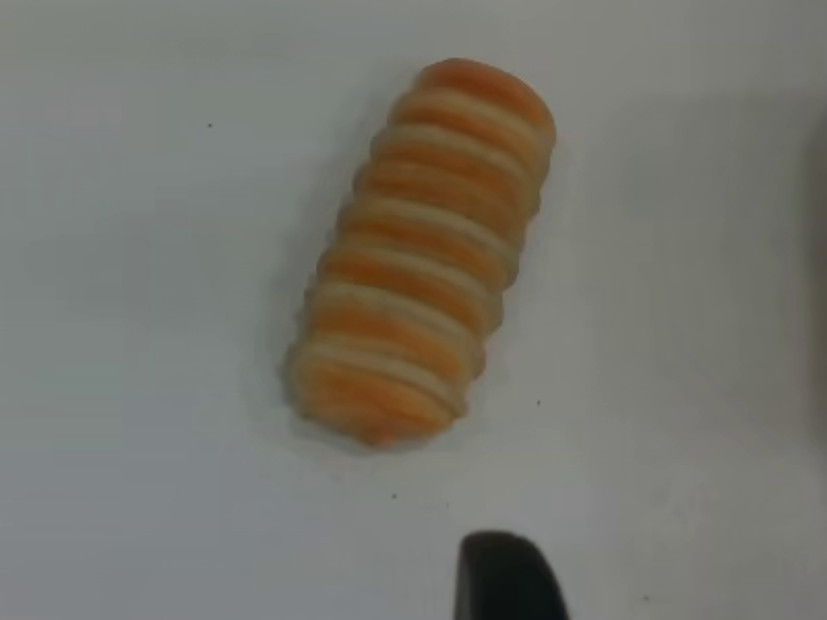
Prompt: Give me the width of the bread near (416,267), please. Round it.
Response: 0.06 meters

Prompt: How much distance separates the camera from the bread near (416,267)? Round it.
Response: 0.38 meters

Prompt: Length of the bread near (416,267) (longest side)? Round it.
Response: 0.13 meters

